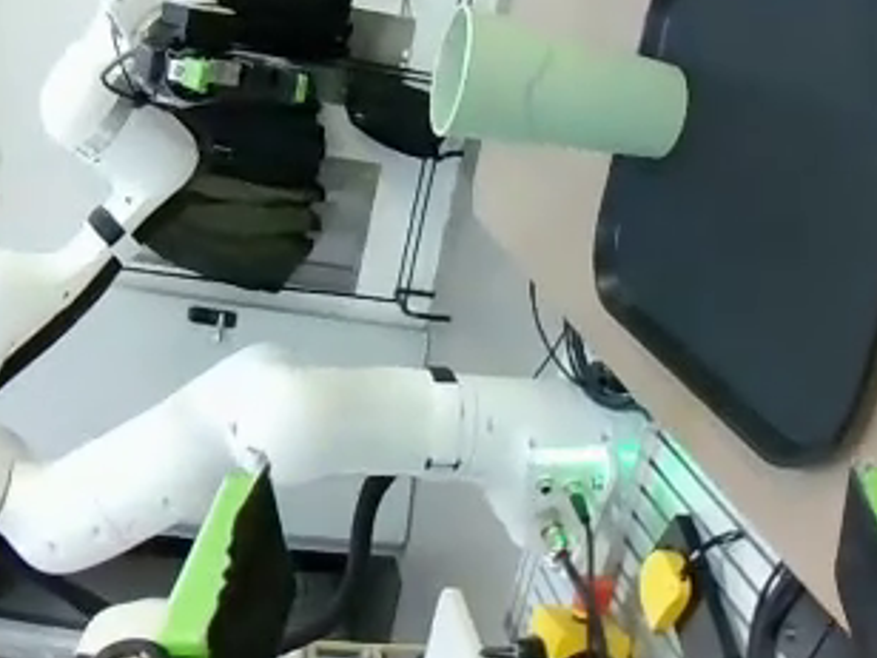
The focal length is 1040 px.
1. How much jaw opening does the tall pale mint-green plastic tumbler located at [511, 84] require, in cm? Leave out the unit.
6.6
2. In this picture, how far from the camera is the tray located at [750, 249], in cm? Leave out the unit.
58.1
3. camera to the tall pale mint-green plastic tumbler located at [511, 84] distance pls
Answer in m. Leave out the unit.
0.630
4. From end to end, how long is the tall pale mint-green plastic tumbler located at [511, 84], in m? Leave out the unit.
0.168
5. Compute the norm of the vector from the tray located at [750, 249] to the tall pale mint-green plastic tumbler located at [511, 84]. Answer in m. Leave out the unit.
0.176
